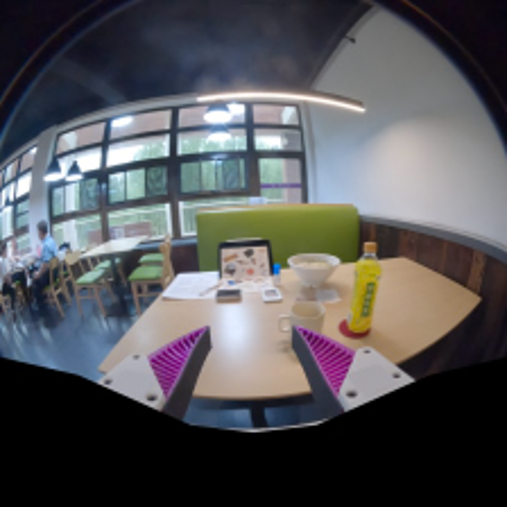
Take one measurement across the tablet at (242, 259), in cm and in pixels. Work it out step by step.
True size ≈ 22.6 cm
Edge pixels: (220, 259), (270, 259)
Apparent size = 270 − 220 = 50 px
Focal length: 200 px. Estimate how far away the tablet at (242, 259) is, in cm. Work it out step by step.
Depth = focal length × true size / apparent size = 200 × 22.6 / 50 = 90.4 cm
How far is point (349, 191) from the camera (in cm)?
205.3
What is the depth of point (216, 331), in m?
0.48
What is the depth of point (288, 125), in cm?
306.2
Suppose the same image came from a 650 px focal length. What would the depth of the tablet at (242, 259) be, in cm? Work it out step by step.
Depth = focal length × true size / apparent size = 650 × 22.6 / 50 = 293.8 cm
